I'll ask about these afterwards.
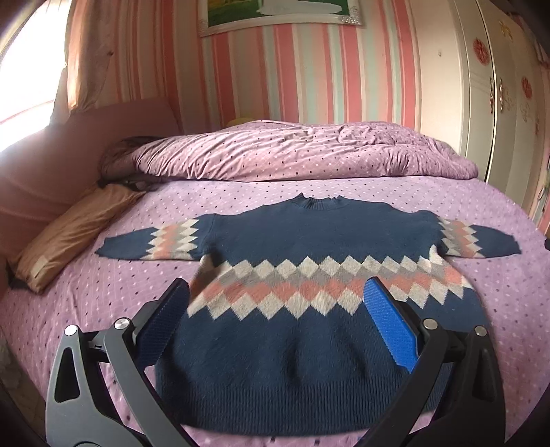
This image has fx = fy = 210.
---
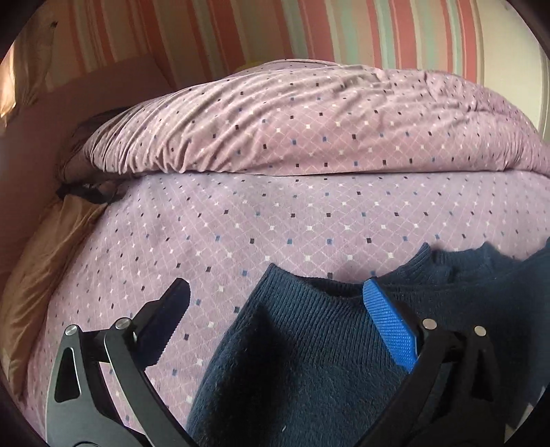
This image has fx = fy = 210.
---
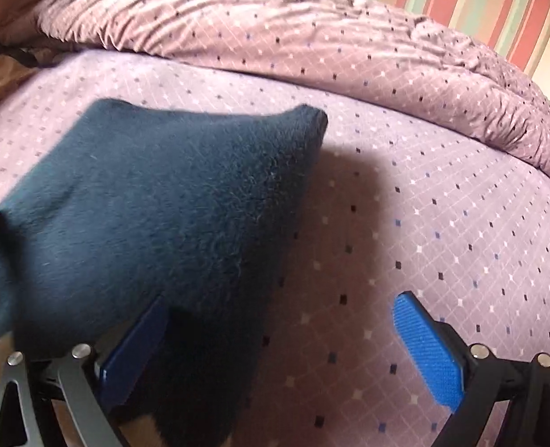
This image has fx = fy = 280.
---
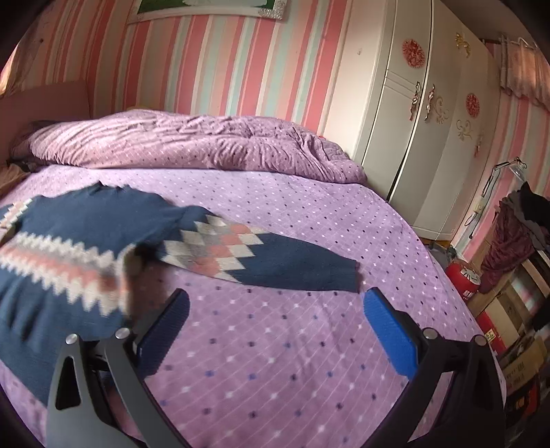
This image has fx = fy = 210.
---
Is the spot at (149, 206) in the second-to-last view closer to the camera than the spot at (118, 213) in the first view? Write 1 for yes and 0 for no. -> 1
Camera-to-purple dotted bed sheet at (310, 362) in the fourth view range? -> 9.6in
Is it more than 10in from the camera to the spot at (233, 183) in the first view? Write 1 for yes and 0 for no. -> 1
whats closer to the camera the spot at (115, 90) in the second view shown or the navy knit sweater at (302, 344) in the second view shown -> The navy knit sweater at (302, 344) in the second view shown
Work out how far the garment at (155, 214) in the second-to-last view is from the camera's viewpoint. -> 5.9in
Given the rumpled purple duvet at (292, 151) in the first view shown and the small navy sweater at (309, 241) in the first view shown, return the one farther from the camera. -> The rumpled purple duvet
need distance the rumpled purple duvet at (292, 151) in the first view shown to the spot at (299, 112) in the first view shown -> 37.6in
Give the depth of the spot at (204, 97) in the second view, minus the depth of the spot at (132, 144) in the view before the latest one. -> 7.8in
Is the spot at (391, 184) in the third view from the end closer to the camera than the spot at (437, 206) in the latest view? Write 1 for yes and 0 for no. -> 1
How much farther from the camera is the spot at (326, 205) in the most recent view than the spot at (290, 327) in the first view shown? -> 14.4in
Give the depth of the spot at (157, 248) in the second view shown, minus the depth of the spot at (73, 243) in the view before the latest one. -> 7.7in
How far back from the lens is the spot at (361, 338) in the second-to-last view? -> 7.8in
